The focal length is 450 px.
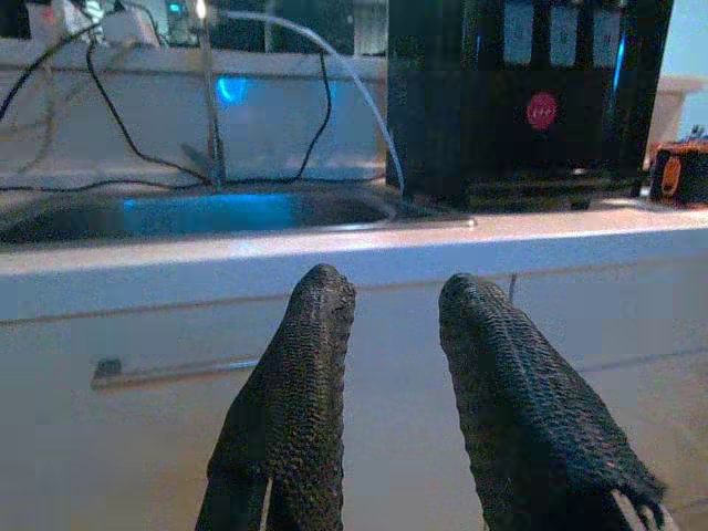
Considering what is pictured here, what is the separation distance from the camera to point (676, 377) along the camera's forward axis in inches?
20.99

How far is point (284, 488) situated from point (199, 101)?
2.536 feet

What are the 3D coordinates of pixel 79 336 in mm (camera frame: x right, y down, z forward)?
(-203, 52, 321)

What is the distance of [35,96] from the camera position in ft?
2.152

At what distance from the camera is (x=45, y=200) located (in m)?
0.628

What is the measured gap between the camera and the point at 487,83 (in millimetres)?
527

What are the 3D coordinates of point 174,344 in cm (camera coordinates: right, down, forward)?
(-14.2, 6.2, 34.2)

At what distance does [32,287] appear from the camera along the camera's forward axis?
11.81 inches

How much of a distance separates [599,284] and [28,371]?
0.508 meters

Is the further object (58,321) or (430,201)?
(430,201)

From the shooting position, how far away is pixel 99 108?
2.255ft

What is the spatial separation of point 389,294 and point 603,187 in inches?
14.67

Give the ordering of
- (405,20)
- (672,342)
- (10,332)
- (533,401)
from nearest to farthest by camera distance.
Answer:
1. (533,401)
2. (10,332)
3. (672,342)
4. (405,20)

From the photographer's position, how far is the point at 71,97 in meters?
0.670

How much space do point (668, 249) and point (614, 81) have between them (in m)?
0.256

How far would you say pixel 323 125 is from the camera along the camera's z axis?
0.797 meters

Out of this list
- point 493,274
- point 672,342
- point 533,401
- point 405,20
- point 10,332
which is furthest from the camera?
point 405,20

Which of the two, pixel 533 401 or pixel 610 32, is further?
pixel 610 32

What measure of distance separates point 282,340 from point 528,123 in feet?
1.903

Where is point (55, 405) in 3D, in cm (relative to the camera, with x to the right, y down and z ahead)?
(-22.7, 10.6, 33.1)

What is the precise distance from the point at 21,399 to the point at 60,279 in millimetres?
100

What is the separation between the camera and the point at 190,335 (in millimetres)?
343

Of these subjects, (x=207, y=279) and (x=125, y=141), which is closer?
(x=207, y=279)
